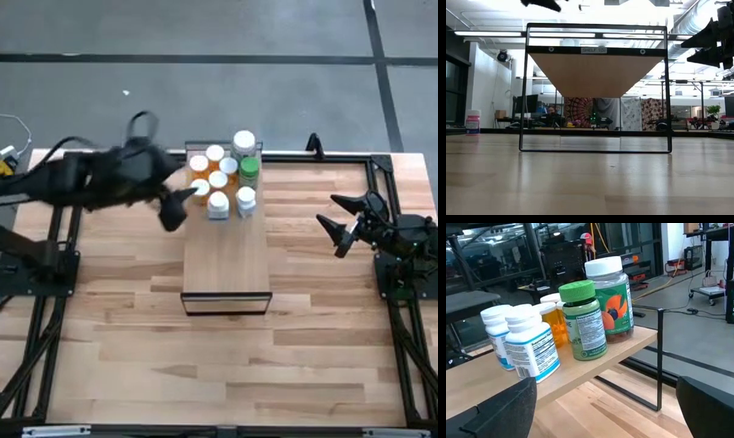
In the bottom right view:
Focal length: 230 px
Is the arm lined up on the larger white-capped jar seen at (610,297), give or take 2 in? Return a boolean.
true
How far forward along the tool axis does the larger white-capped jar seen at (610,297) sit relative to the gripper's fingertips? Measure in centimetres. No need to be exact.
21
